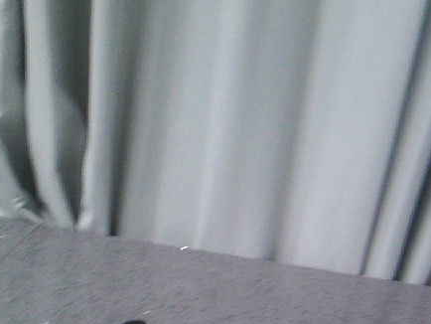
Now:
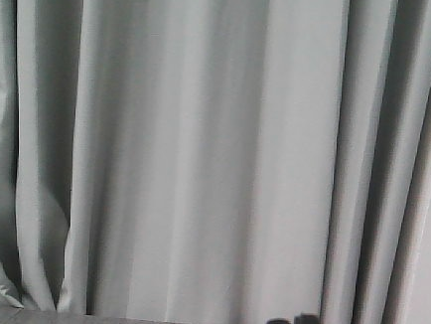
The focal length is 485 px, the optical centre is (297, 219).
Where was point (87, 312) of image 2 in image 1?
[110, 232]
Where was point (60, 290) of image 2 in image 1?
[80, 207]
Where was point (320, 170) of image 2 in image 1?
[385, 88]
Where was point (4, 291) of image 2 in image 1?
[18, 205]
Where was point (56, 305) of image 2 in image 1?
[76, 222]
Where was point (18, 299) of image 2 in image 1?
[34, 213]
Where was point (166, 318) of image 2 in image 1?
[196, 245]
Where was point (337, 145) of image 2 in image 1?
[410, 57]
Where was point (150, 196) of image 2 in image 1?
[180, 106]
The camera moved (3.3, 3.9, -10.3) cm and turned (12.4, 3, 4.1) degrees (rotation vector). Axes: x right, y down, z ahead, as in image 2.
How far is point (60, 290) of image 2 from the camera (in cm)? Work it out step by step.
In image 1: (80, 207)
Lens distortion: small
Without the rotation = (80, 207) rotated by (-12.4, -3, -4.1) degrees = (47, 332)
Disparity in y = 332 - 290 = 42 px
Pixels from centre = 332 - 219 = 113 px
Depth = (focal length × move down - pixels from centre × move ahead) / disparity = (485 × 3.9 - 113 × (-10.3)) / 42 = (1891.5 - (-1163.9)) / 42 = 3055.4 / 42 = 72.7 cm
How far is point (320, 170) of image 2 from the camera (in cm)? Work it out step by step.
In image 1: (385, 88)
Lens distortion: small
Without the rotation = (385, 88) rotated by (-12.4, -3, -4.1) degrees = (351, 192)
Disparity in x = 351 - 320 = 31 px
Pixels from centre = 351 - 297 = 54 px
Depth = (focal length × move right - pixels from centre × move ahead) / disparity = (485 × 3.3 - 54 × (-10.3)) / 31 = (1600.5 - (-556.2)) / 31 = 2156.7 / 31 = 69.6 cm
